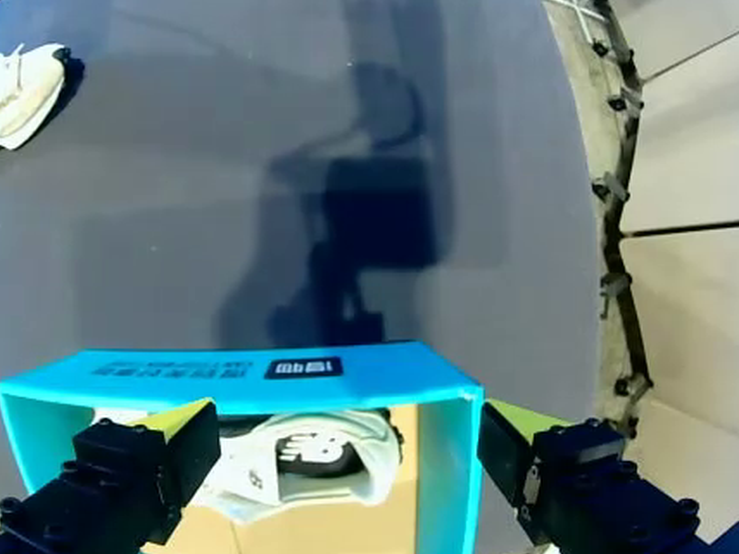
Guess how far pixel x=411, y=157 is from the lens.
34.6 cm from the camera.

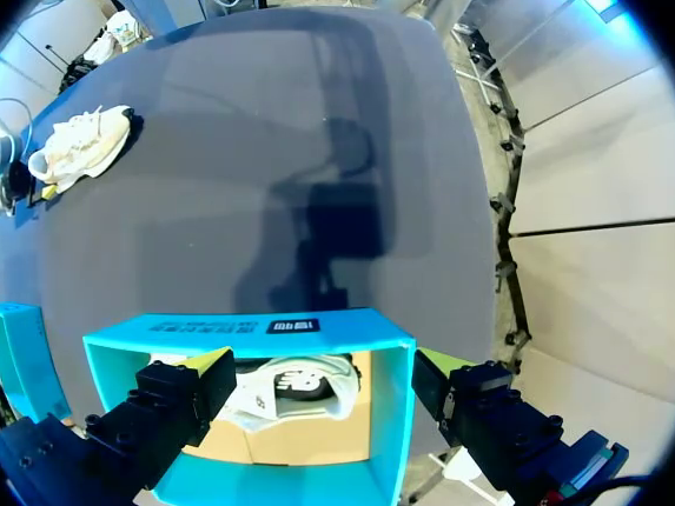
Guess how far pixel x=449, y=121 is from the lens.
37.6 cm from the camera.

